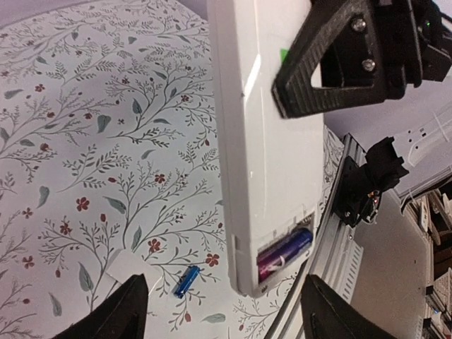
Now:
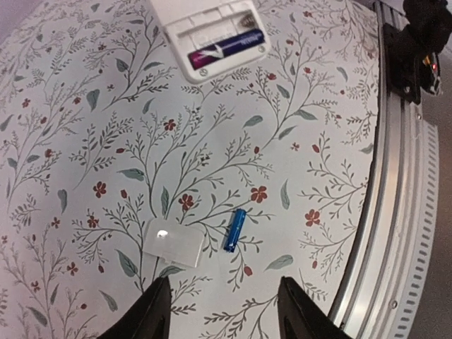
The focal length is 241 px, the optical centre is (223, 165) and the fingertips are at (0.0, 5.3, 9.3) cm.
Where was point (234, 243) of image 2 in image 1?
[184, 291]
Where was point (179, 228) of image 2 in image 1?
[141, 264]
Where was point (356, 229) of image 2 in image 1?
[279, 310]
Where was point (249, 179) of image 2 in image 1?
[208, 245]
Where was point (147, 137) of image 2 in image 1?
[138, 179]
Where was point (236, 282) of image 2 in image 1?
[175, 324]
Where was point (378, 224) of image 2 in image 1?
[297, 312]
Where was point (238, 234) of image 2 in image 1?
[189, 285]
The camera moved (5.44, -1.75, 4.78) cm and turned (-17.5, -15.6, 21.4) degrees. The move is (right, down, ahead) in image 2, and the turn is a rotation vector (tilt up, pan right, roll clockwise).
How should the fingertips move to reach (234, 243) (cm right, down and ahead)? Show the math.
Match in image 1: (184, 291)
Lens distortion: large, but it has little effect on this depth
Corrected for the turn = (184, 291) rotated by (17.5, 15.6, -21.4) degrees = (281, 203)
Disparity in x = 281 - 234 = 47 px
Pixels from centre = 281 - 223 = 58 px
Depth = (focal length * move right - pixels from centre * move ahead) / disparity = (241 * 5.44 - 58 * 4.78) / 47 = (1311.04 - 277.24) / 47 = 1033.8 / 47 = 22.0 cm
Right of the camera ≈ 1.0 cm
Down from the camera ≈ 7.3 cm
From the fingertips = (right, down, depth) - fingertips = (1.0, 7.3, 22.0) - (0.0, 5.3, 9.3) = (1.0, 2.0, 12.7) cm
Would closing now pinch that exact spot? no
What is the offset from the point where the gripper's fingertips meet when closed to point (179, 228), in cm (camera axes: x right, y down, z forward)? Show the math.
Match in image 1: (141, 264)
Lens distortion: large, but it has little effect on this depth
Corrected for the turn = (141, 264) rotated by (17.5, 15.6, -21.4) degrees = (236, 193)
Disparity in x = 236 - 179 = 57 px
Pixels from centre = 236 - 223 = 13 px
Depth = (focal length * move right - pixels from centre * move ahead) / disparity = (241 * 5.44 - 13 * 4.78) / 57 = (1311.04 - 62.14) / 57 = 1248.9 / 57 = 21.9 cm
Right of the camera ≈ -4.2 cm
Down from the camera ≈ 5.9 cm
From the fingertips = (right, down, depth) - fingertips = (-4.2, 5.9, 21.9) - (0.0, 5.3, 9.3) = (-4.2, 0.6, 12.6) cm
Would closing now pinch that exact spot? no
